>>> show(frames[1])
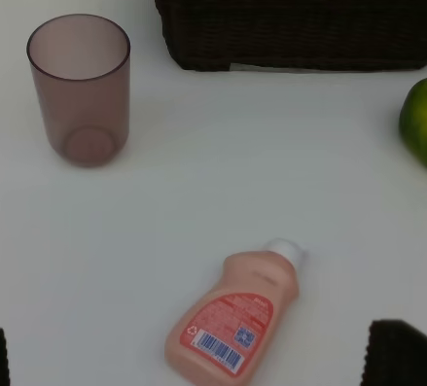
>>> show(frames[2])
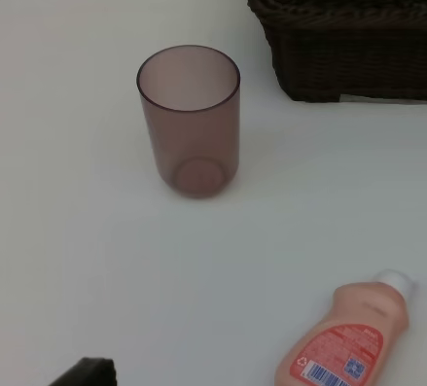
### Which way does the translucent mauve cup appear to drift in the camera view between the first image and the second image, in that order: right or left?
right

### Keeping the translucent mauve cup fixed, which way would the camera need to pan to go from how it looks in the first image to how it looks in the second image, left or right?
left

